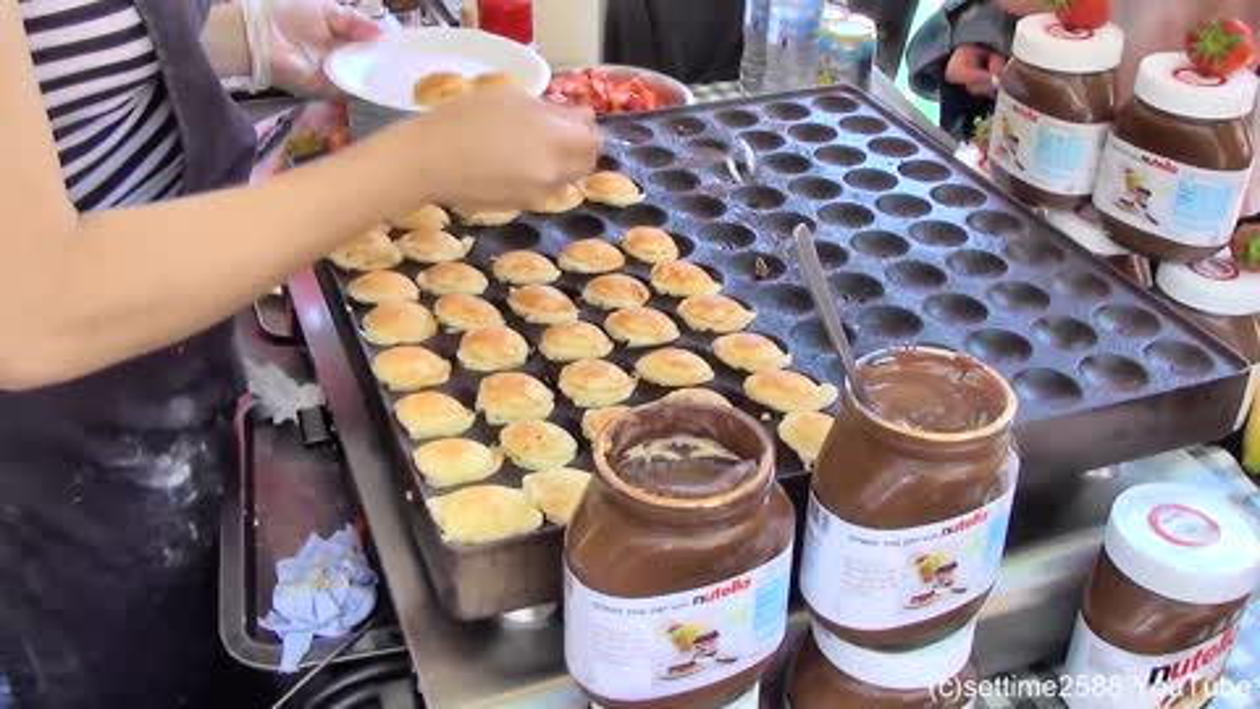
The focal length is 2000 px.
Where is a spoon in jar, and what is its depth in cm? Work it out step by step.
Pixel: (825, 305)
Opposite edges: (796, 227), (864, 403)
Apparent size = √((864 - 796)² + (403 - 227)²) = 189 px
True size ≈ 11.6 cm
Distance from the camera = focal length × true size / apparent size = 2000 × 11.6 / 189 = 122.8 cm
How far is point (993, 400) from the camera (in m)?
1.177
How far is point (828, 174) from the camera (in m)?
1.663
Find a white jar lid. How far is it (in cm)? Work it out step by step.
Pixel: (899, 663)
Opposite edges: (822, 655), (969, 660)
Apparent size = √((969 - 822)² + (660 - 655)²) = 147 px
True size ≈ 9.0 cm
Distance from the camera = focal length × true size / apparent size = 2000 × 9.0 / 147 = 122.4 cm
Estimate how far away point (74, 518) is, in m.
1.506
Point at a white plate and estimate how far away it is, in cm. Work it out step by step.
Pixel: (429, 56)
Opposite edges: (324, 69), (539, 56)
Apparent size = √((539 - 324)² + (69 - 56)²) = 215 px
True size ≈ 19.9 cm
Distance from the camera = focal length × true size / apparent size = 2000 × 19.9 / 215 = 185.1 cm
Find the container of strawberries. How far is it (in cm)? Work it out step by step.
Pixel: (618, 90)
Opposite edges: (547, 87), (691, 93)
Apparent size = √((691 - 547)² + (93 - 87)²) = 144 px
True size ≈ 14.3 cm
Distance from the camera = focal length × true size / apparent size = 2000 × 14.3 / 144 = 198.6 cm
